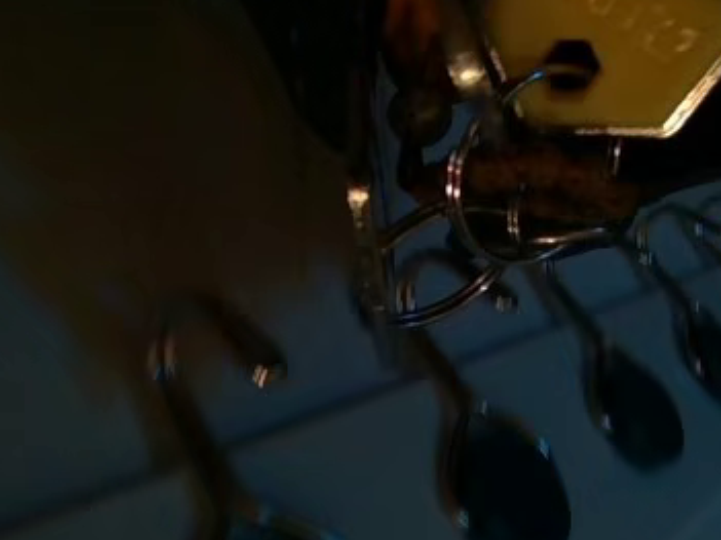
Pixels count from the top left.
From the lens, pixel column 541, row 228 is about 85 mm away.
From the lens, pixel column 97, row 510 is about 88 mm away.
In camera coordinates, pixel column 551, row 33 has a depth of 74 mm.
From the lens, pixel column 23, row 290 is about 94 mm away.
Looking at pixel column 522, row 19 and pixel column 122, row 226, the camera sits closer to pixel column 522, row 19.
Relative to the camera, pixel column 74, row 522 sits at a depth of 87 mm.
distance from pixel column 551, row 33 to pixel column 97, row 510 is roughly 68 mm
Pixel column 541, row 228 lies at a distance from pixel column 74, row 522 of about 58 mm.
